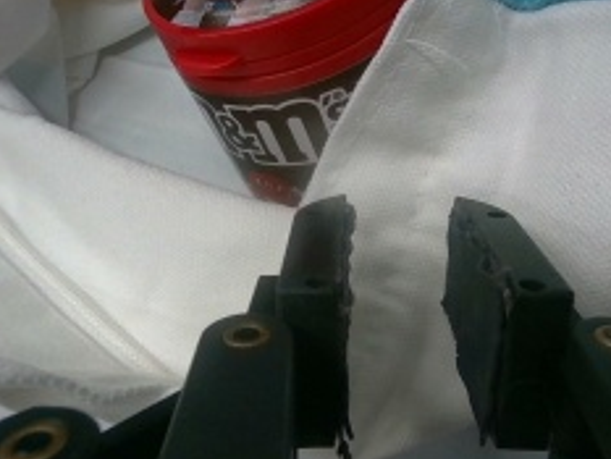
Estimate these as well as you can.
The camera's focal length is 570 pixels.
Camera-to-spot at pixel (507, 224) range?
3.3 inches.

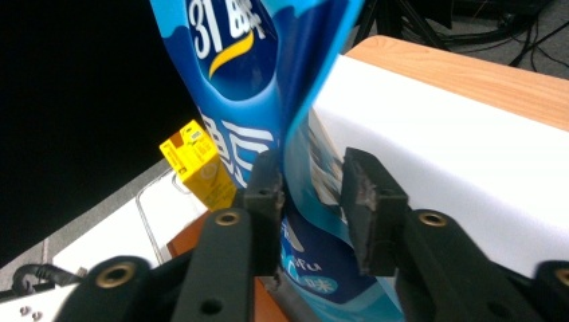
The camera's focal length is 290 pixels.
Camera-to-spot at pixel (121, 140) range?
43.1 inches.

